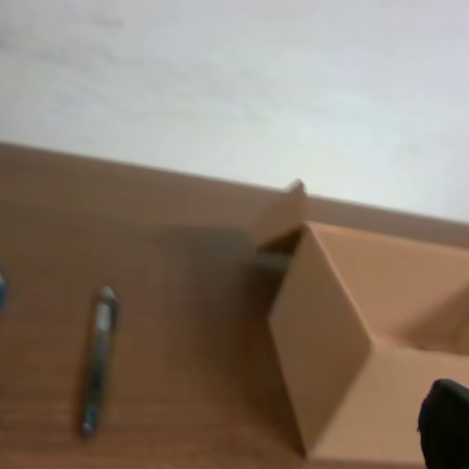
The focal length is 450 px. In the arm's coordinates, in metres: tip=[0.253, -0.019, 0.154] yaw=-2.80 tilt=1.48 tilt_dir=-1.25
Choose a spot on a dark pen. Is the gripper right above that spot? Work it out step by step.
Dark pen: pixel (109, 303)
Spot straight below the gripper: below the image
Gap right in the image ≈ -0.048 m
Gap up in the image ≈ 0.219 m
Image right, in the arm's axes = (cos(yaw), sin(yaw)) = (cos(-2.80), sin(-2.80)) = (-0.942, -0.335)
Image up, in the arm's axes = (-sin(yaw), cos(yaw)) = (0.335, -0.942)
Move = gap right * image right + gap up * image up = -0.048 * (-0.942, -0.335) + 0.219 * (0.335, -0.942) = (0.119, -0.190) m
Goal = tip + move = (0.253, -0.019) + (0.119, -0.190) = (0.372, -0.209) m
Distance to move = sqrt(0.119^2 + (-0.190)^2) = 0.224 m
Lined up (within 0.02 m)? 0.224 >= 0.02, so no
